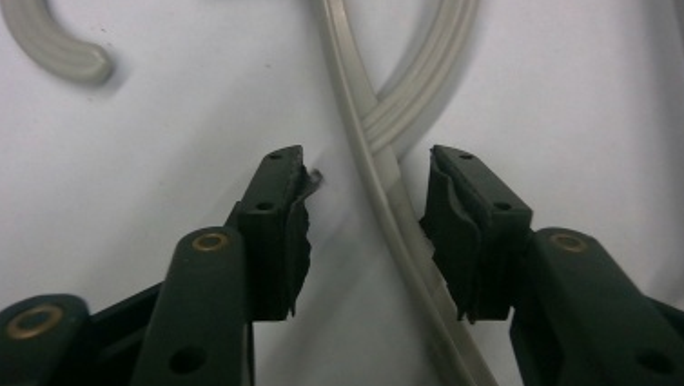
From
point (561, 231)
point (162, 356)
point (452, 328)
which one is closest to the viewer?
point (162, 356)

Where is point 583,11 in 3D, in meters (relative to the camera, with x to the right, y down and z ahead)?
(0.071, -0.053, 0.115)

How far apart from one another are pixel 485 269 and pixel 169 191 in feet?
0.288

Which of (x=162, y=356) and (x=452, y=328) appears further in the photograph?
(x=452, y=328)

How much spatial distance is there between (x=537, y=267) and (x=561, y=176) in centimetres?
5.4

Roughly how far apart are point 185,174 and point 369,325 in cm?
6.8

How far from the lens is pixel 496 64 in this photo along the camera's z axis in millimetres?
115

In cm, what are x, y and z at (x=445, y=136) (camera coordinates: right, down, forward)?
(3.0, -1.6, 11.3)

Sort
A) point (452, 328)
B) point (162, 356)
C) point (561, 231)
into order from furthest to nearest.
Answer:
point (452, 328), point (561, 231), point (162, 356)

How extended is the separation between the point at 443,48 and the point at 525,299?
75mm

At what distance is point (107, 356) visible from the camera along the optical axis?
6.0cm

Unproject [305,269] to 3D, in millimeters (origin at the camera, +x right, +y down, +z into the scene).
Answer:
(-10, 20, 104)

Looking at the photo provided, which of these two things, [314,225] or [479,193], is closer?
[479,193]

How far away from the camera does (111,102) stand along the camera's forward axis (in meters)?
0.116

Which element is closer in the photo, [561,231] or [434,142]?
[561,231]

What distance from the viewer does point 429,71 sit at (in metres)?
0.115

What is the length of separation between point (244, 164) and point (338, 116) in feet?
0.100

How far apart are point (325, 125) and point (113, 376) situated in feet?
0.257

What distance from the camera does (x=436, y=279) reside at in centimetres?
10.9

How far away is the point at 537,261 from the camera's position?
0.227ft

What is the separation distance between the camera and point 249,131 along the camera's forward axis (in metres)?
0.115

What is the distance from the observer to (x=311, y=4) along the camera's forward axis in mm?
117

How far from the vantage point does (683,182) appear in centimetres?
11.1
